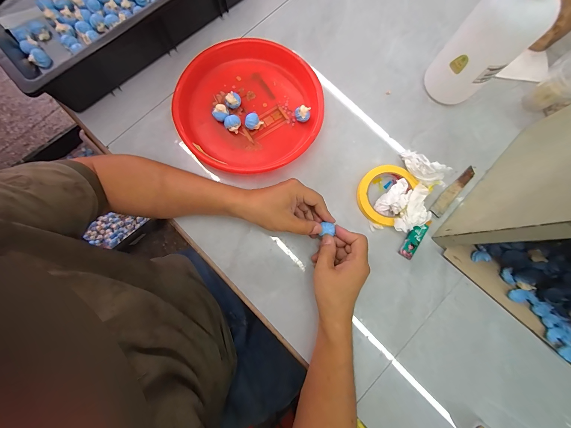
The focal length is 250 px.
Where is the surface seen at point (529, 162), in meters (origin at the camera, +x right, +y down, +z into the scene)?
(0.353, -0.075, 0.362)

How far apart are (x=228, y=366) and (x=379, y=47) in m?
0.677

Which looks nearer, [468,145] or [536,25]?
[536,25]

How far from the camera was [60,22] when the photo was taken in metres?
0.451

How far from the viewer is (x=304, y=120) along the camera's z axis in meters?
0.453

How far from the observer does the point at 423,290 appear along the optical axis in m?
0.418

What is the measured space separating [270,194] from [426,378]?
376 mm

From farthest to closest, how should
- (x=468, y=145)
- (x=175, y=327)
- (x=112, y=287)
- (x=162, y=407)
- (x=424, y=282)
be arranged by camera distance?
(x=468, y=145) > (x=424, y=282) > (x=175, y=327) > (x=112, y=287) > (x=162, y=407)

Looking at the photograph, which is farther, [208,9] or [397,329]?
[208,9]

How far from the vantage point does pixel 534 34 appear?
0.333 meters

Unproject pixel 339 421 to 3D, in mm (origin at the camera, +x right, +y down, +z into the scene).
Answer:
(71, 274, 329)

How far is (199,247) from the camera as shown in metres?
0.428

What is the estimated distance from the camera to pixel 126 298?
30.9cm

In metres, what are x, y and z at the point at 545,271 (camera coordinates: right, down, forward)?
(0.418, 0.092, 0.401)

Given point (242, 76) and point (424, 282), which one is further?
point (242, 76)

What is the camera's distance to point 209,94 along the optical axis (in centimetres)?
46.3

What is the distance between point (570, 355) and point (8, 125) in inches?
79.75

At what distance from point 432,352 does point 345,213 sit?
265 millimetres

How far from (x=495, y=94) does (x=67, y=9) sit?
32.00 inches

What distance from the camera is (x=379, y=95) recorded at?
1.586 feet

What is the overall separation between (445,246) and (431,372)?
0.201m

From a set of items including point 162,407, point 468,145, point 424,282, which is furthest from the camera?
point 468,145

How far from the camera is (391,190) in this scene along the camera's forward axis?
42.4cm
